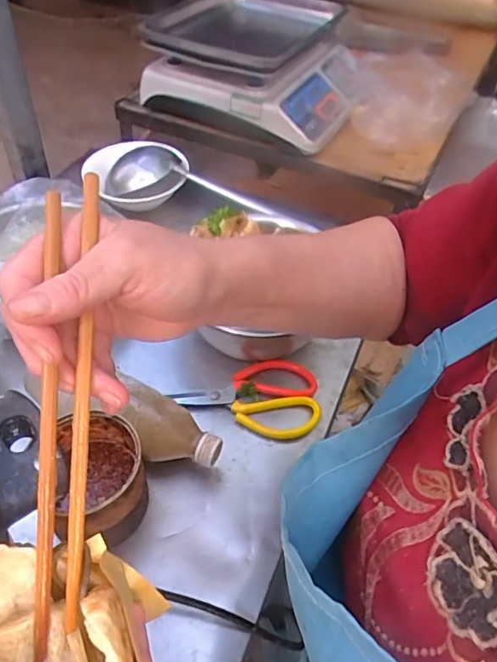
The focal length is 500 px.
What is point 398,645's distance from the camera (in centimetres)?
22.8

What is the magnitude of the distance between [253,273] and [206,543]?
312 millimetres

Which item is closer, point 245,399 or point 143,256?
point 143,256

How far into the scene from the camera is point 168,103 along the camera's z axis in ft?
2.860

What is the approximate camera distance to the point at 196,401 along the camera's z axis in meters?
0.579

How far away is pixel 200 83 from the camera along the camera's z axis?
796 millimetres

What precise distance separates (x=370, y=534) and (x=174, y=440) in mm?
276

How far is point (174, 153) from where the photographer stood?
808 mm

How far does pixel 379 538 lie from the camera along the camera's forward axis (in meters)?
0.265

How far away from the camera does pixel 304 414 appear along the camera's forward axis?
0.584m

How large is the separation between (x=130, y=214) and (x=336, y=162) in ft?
1.099

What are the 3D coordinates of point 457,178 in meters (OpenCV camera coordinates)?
(0.479, -0.349, 1.173)

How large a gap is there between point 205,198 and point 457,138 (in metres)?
0.696

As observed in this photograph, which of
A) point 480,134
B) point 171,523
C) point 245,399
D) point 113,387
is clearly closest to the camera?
point 113,387

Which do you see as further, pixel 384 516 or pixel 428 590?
pixel 384 516

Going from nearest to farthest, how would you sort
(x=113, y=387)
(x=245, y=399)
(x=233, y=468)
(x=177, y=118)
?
(x=113, y=387) < (x=233, y=468) < (x=245, y=399) < (x=177, y=118)

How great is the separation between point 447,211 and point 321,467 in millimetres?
184

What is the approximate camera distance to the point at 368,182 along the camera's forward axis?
0.806 m

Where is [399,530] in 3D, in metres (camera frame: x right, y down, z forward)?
(0.077, 0.102, 0.254)

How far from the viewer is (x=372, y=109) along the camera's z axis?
870 mm

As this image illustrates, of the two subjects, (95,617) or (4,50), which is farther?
(4,50)

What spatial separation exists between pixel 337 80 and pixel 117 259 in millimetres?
814

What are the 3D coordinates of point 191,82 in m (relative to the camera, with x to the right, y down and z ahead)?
(-0.089, -0.387, 0.800)
